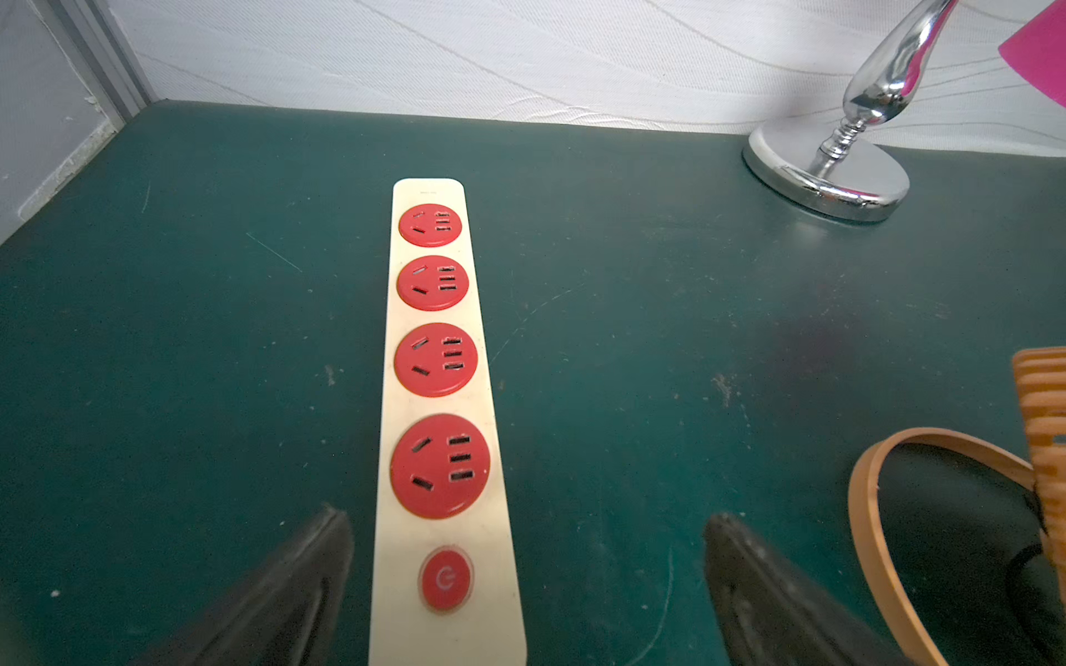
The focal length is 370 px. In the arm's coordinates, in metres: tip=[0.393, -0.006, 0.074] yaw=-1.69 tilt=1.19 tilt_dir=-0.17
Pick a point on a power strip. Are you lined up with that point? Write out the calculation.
Power strip: pixel (446, 606)
Spot straight below the gripper: (517, 559)
Gap right in the picture: about -0.021 m
Gap up in the picture: about -0.012 m
Picture right, in the arm's axes = (cos(yaw), sin(yaw)) = (cos(-1.69), sin(-1.69)) = (-0.119, -0.993)
Picture up, in the arm's axes = (-sin(yaw), cos(yaw)) = (0.993, -0.119)
Move = gap right * picture right + gap up * picture up = -0.021 * (-0.119, -0.993) + (-0.012) * (0.993, -0.119) = (-0.009, 0.022) m
New position = tip + move = (0.393, -0.006) + (-0.009, 0.022) = (0.384, 0.016) m
Distance to move = sqrt((-0.009)^2 + 0.022^2) = 0.024 m
Lined up (within 0.02 m)? 0.024 >= 0.02, so no
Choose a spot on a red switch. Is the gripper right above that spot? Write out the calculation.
Red switch: pixel (446, 574)
Spot straight below the gripper: (517, 559)
Gap right in the picture: about -0.022 m
Gap up in the picture: about -0.004 m
Picture right, in the arm's axes = (cos(yaw), sin(yaw)) = (cos(-1.69), sin(-1.69)) = (-0.119, -0.993)
Picture up, in the arm's axes = (-sin(yaw), cos(yaw)) = (0.993, -0.119)
Move = gap right * picture right + gap up * picture up = -0.022 * (-0.119, -0.993) + (-0.004) * (0.993, -0.119) = (-0.001, 0.022) m
New position = tip + move = (0.393, -0.006) + (-0.001, 0.022) = (0.392, 0.016) m
Distance to move = sqrt((-0.001)^2 + 0.022^2) = 0.022 m
Lined up (within 0.02 m)? 0.022 >= 0.02, so no
